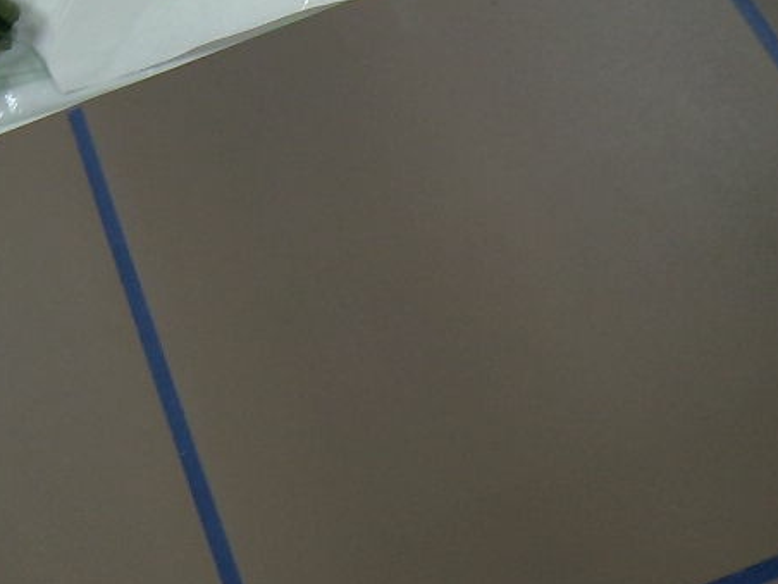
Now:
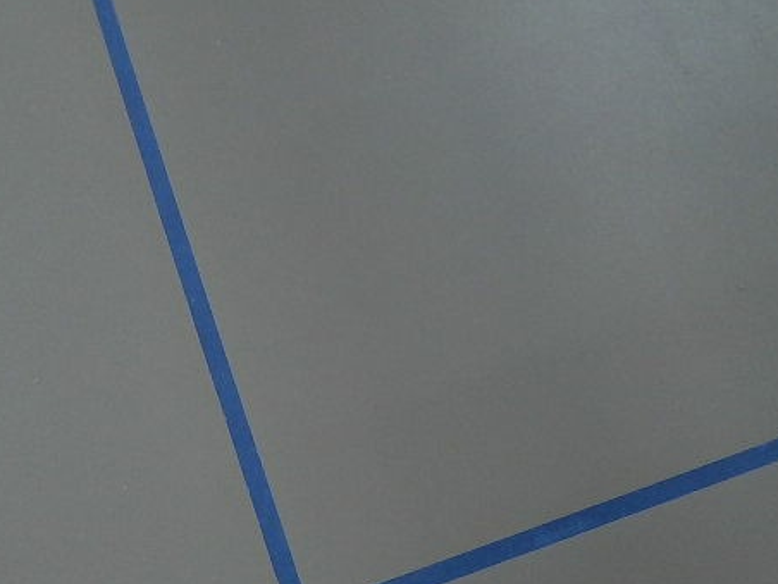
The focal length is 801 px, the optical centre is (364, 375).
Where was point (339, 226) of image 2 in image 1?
[319, 375]
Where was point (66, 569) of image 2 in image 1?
out of view
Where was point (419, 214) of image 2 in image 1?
[393, 360]
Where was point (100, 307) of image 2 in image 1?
[101, 463]
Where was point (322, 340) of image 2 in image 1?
[306, 485]
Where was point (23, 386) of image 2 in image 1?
[32, 541]
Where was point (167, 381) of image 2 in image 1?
[163, 531]
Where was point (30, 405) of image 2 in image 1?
[38, 559]
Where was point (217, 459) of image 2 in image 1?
out of view
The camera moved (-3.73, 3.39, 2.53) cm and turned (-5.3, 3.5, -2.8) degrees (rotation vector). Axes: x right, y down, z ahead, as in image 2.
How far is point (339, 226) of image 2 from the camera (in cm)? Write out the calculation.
In image 1: (319, 375)
Lens distortion: small
Without the rotation = (319, 375) rotated by (5.3, -3.5, 2.8) degrees = (271, 297)
Disparity in y = 297 - 226 = 71 px
Pixels from centre = 297 - 375 = -78 px
Depth = (focal length * move down - pixels from centre * move ahead) / disparity = (801 * 3.39 - (-78) * 2.53) / 71 = (2715.39 - (-197.34)) / 71 = 2912.73 / 71 = 41.0 cm
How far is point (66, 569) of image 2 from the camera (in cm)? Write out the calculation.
In image 1: out of view, so can't triangulate
Depth ≈ 37.4 cm
